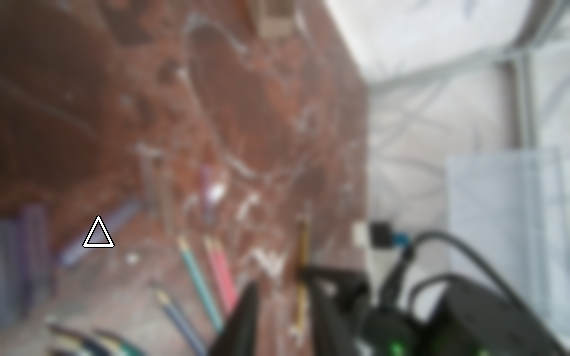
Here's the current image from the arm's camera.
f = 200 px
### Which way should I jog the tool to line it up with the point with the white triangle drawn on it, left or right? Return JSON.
{"estimate": "left"}

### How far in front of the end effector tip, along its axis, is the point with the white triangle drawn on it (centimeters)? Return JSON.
{"estimate_cm": 3.0}

